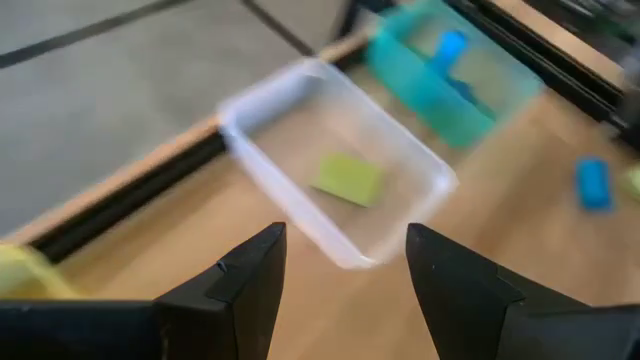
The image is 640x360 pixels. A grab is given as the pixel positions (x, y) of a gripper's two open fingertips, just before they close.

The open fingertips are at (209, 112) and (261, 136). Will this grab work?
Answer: Yes

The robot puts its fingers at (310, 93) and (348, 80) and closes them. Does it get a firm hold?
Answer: No

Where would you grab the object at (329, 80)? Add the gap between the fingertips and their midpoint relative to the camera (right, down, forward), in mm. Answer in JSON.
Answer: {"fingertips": [[246, 196], [274, 156]], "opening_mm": 48, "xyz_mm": [-54, -7, 288]}

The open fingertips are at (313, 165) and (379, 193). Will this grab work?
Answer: Yes

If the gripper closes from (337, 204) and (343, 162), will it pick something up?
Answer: Yes

